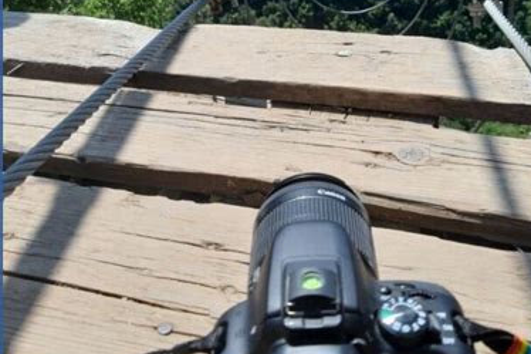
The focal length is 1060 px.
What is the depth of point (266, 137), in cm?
78.4
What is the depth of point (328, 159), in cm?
75.3
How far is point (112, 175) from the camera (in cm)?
76.2
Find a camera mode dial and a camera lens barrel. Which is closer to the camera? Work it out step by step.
Camera mode dial: pixel (402, 320), depth: about 50.0 cm
Camera lens barrel: pixel (311, 209), depth: about 55.8 cm
Comparison: 50.0 < 55.8
Closer: camera mode dial
